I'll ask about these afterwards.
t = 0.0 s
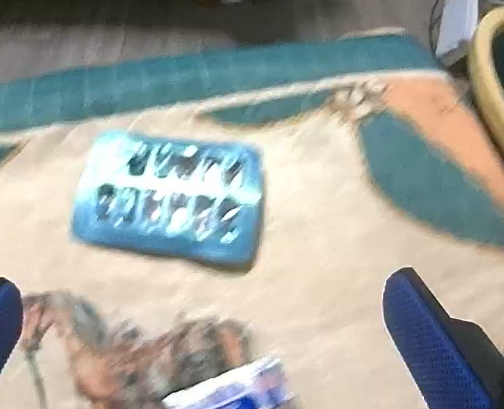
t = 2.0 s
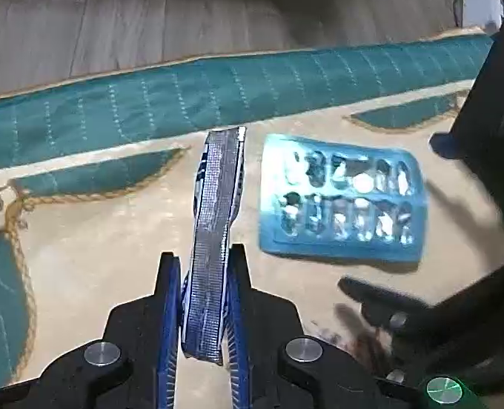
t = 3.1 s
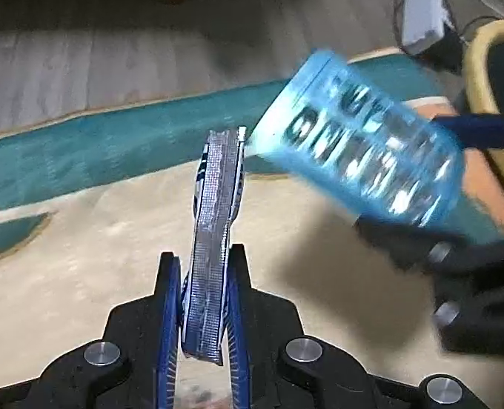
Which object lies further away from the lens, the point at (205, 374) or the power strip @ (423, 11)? The power strip @ (423, 11).
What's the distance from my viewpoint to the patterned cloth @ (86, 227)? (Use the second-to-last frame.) 22.3 cm.
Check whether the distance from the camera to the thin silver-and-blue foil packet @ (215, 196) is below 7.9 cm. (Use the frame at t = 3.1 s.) No.
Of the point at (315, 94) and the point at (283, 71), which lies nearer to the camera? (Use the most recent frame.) The point at (315, 94).
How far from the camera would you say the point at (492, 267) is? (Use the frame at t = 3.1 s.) 14.1 cm.
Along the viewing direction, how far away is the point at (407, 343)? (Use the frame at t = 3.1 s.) 25.5 cm.
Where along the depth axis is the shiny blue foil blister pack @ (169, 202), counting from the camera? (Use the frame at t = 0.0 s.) 23.7 cm.
